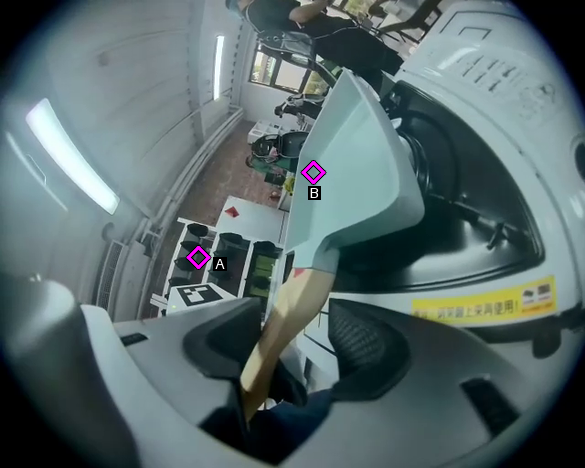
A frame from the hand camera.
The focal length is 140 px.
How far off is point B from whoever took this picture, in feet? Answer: Maybe 0.7 ft.
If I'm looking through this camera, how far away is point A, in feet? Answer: 5.9 ft or so.
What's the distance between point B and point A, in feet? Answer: Approximately 7.2 ft.
